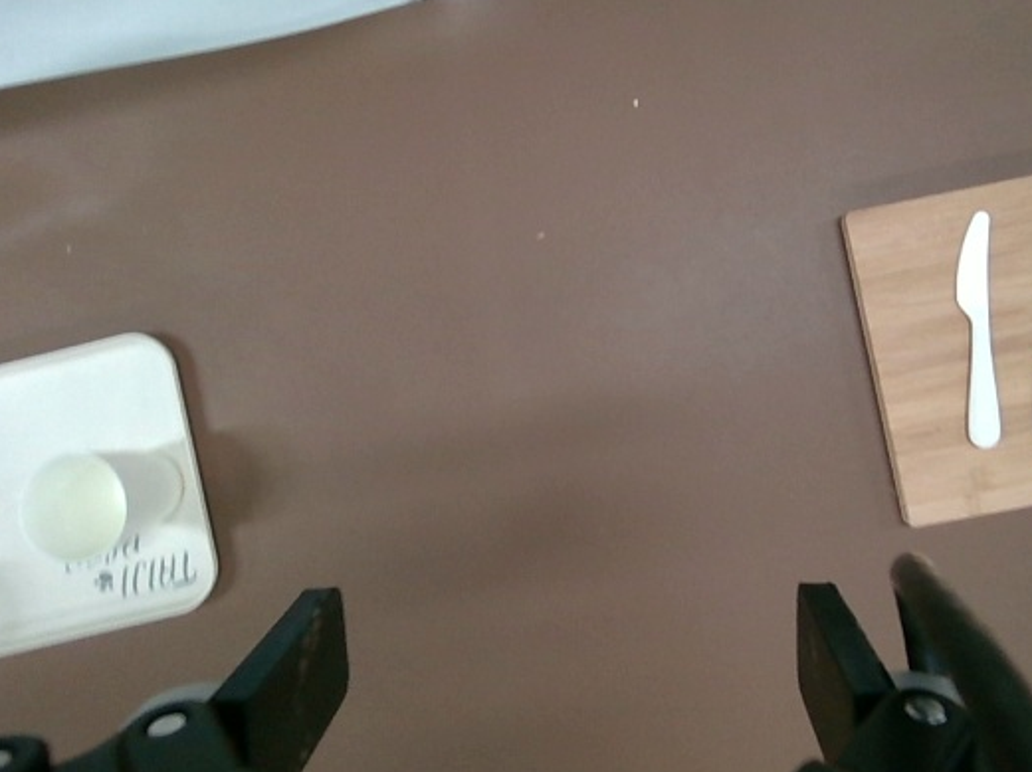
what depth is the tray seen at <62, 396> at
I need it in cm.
60 cm.
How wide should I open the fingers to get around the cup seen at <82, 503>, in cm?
7 cm.
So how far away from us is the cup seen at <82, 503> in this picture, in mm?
534 mm.
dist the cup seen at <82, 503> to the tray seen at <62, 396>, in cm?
12 cm.
